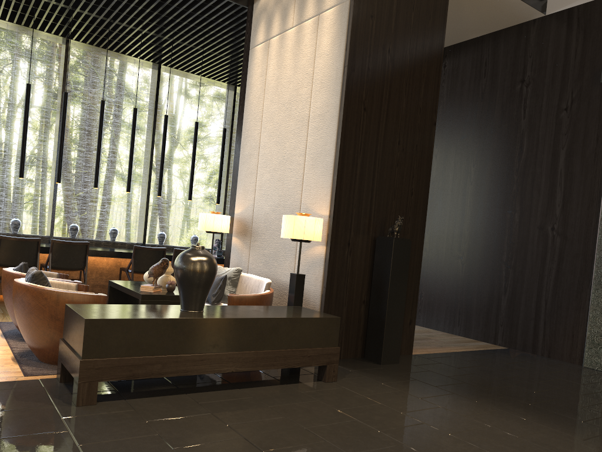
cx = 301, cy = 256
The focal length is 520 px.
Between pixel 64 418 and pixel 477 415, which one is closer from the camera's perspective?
pixel 64 418

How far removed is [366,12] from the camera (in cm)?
485

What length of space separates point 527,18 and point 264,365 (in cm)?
569

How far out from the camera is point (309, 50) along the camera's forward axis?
5.34m

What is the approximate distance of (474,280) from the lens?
23.3ft

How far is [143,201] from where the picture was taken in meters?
9.28

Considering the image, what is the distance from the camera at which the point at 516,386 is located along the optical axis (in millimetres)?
4591

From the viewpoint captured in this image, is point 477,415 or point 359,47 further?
point 359,47

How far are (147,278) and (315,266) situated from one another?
1.63m

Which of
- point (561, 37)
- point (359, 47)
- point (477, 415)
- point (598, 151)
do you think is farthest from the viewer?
point (561, 37)

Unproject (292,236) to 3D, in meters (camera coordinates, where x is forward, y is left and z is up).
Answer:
(4.62, 0.08, 0.18)

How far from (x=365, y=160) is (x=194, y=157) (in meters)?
4.15

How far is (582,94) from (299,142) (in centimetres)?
342

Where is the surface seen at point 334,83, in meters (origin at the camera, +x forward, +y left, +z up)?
(4.97, -0.32, 1.65)

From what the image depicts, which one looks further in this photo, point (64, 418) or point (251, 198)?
point (251, 198)

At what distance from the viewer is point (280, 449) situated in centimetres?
270

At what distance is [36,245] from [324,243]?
12.5 feet

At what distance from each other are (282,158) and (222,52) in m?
3.57

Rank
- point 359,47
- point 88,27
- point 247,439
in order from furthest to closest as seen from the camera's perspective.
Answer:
point 88,27 > point 359,47 > point 247,439

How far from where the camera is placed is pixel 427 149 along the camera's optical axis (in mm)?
5461

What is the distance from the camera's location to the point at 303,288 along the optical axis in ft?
15.7

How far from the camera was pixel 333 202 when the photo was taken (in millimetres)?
4844

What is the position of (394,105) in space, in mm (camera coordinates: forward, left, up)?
(5143, -921, 1493)
